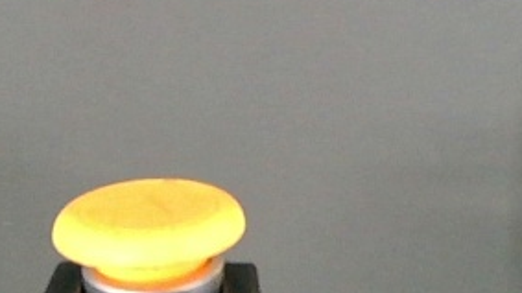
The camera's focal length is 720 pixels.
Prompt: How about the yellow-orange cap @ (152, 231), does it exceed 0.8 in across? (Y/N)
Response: Y.

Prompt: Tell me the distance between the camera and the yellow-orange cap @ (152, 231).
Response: Roughly 5.2 in.

